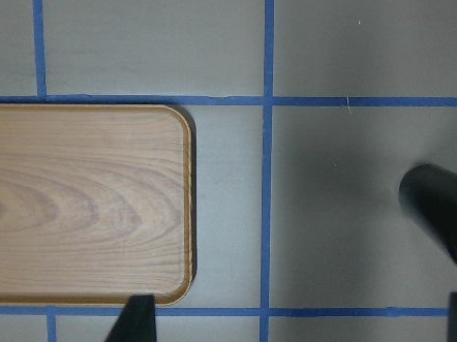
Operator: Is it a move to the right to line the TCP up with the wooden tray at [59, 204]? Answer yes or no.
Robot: no
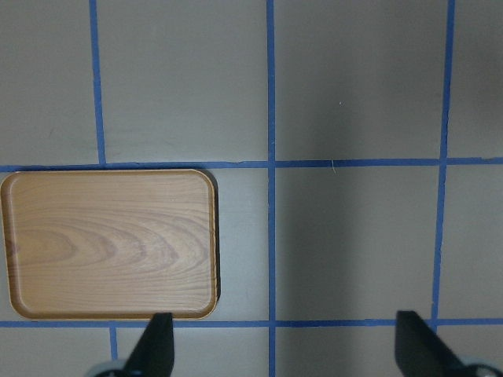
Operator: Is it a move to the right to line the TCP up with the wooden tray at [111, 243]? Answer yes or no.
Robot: no
